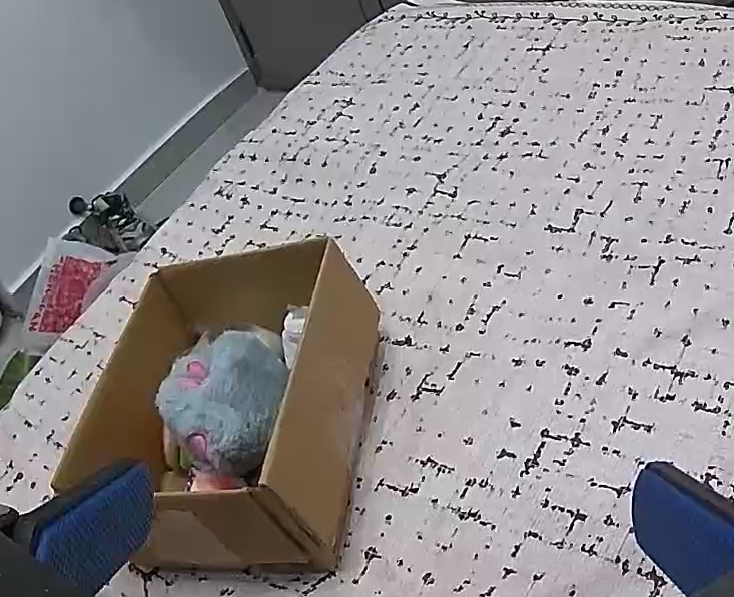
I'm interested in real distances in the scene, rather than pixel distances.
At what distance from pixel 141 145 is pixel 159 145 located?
52 millimetres

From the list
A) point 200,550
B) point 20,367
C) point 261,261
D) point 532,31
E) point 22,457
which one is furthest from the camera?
point 20,367

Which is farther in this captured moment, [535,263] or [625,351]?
[535,263]

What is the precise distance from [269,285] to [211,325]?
0.222 feet

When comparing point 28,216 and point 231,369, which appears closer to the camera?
point 231,369

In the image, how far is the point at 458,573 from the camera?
15.19 inches

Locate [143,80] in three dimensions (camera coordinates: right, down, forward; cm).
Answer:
(-54.8, -52.9, 172.4)

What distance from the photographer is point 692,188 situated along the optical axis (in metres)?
0.525

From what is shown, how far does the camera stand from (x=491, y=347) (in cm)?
48.8

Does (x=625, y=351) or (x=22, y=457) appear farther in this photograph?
(x=22, y=457)

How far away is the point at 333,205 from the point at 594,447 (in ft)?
1.159

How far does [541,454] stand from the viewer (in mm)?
418

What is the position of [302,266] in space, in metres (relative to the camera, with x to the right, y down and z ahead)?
(-0.043, -0.021, 0.507)

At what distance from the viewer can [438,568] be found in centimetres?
39.2

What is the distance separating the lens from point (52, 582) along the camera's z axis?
0.233 feet

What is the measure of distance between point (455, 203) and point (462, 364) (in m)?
0.177

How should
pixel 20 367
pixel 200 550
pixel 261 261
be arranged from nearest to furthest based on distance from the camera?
pixel 200 550, pixel 261 261, pixel 20 367

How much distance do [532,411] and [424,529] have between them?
0.314 ft

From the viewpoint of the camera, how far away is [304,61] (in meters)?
1.864

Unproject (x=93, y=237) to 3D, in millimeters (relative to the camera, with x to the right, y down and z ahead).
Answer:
(-591, -129, 1545)

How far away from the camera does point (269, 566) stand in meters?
0.436

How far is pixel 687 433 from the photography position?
390 millimetres

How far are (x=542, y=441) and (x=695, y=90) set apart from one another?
0.382 m
